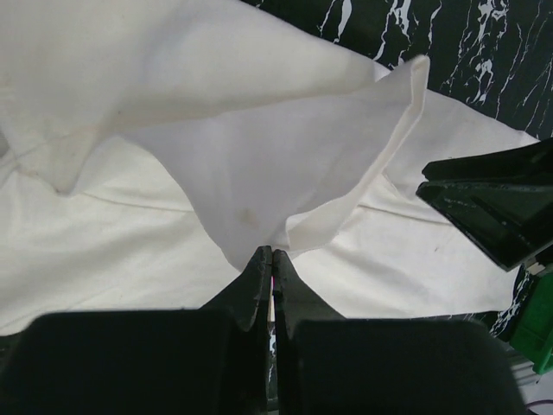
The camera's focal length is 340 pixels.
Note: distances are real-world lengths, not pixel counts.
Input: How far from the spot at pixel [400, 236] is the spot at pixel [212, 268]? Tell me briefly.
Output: 20.1 centimeters
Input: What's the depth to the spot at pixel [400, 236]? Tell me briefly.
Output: 35.3 centimeters or so.
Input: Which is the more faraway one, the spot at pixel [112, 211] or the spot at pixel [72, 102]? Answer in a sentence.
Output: I think the spot at pixel [112, 211].
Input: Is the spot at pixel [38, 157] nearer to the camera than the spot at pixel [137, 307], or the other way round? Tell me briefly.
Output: Looks like the spot at pixel [38, 157].
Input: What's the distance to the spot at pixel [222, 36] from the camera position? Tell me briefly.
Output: Estimated at 20.9 centimeters.
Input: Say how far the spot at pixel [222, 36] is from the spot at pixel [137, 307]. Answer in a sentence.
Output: It comes to 19.7 centimeters.
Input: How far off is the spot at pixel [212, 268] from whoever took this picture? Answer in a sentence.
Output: That's 26.7 centimeters.
